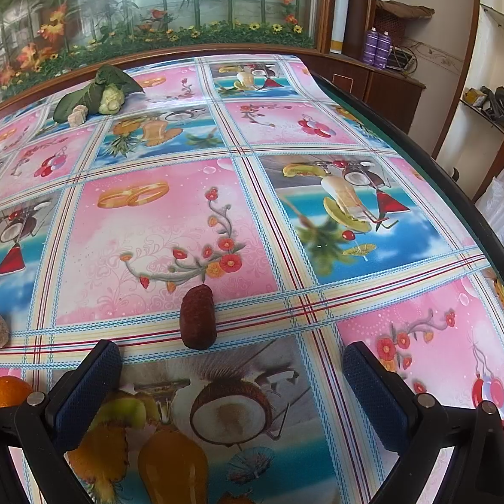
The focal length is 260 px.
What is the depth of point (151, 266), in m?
0.143
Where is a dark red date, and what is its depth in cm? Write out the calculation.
Pixel: (197, 314)
Edges: (179, 319), (214, 315)
Span in the image = √((214 - 179)² + (319 - 315)²) = 35 px
Real span ≈ 1.5 cm
Distance from the camera = focal length · real span / span in the image = 260 · 1.5 / 35 = 11.1 cm
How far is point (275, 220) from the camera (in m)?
0.164
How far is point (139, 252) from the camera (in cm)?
14.9
